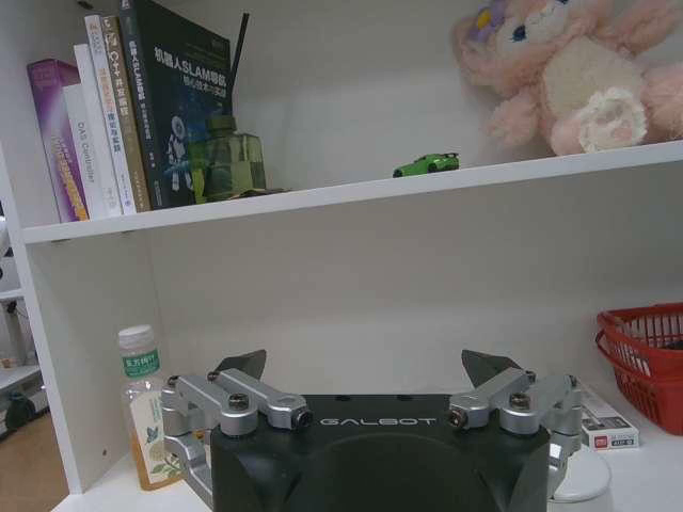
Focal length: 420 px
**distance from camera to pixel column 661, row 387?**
0.495 m

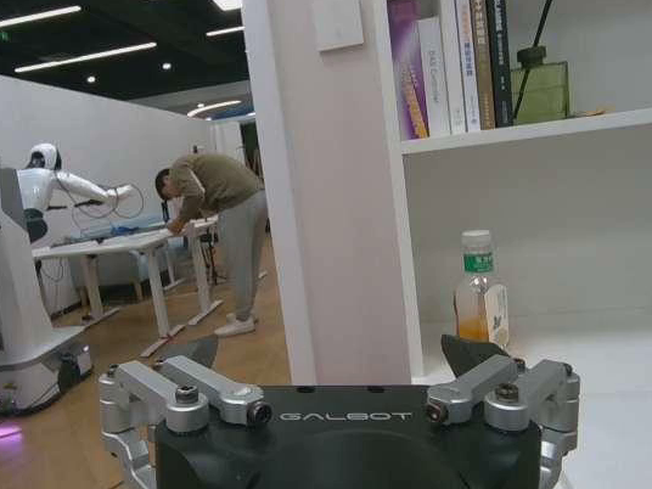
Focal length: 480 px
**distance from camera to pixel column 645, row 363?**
0.684 m

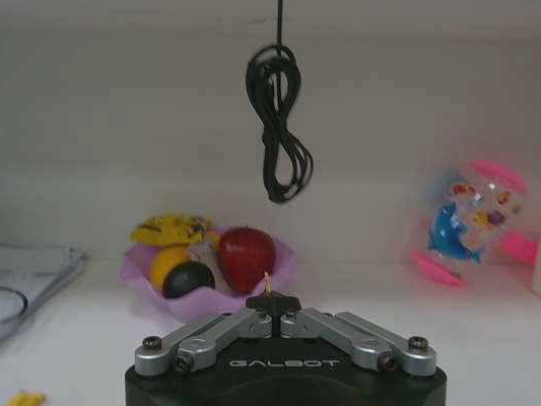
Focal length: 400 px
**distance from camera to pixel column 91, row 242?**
0.601 m

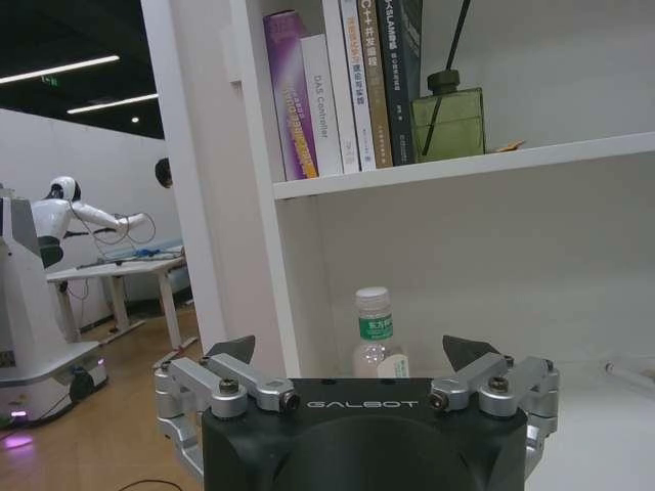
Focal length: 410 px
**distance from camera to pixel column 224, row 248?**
0.748 m

